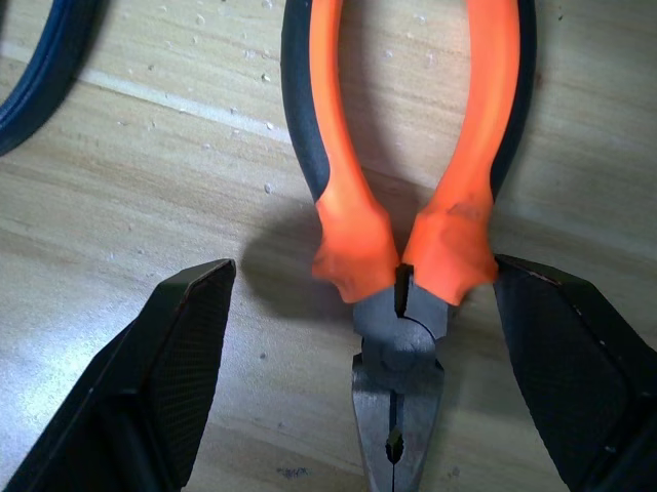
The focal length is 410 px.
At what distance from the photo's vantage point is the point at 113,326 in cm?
11.2

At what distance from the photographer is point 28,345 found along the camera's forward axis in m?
0.113

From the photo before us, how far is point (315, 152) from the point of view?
90 mm

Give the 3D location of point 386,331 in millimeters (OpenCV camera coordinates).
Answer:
(14, 19, 88)

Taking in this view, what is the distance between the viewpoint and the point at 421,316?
0.087 metres

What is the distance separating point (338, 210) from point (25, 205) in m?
0.089

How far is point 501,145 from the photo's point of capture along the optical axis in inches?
3.57

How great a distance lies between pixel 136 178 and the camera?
110 mm

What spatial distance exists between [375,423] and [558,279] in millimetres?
50

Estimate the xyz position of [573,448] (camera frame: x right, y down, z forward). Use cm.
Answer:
(4.2, 3.4, 6.8)

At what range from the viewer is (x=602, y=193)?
105mm

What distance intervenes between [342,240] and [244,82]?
0.052 metres

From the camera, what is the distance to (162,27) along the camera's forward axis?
0.354 feet

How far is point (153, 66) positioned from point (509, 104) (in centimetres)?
9.1

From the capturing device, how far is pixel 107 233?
111 mm

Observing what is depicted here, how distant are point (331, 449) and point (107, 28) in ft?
0.428

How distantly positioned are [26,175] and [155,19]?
0.184 feet

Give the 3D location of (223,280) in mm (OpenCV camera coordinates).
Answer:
(-22, 7, 87)
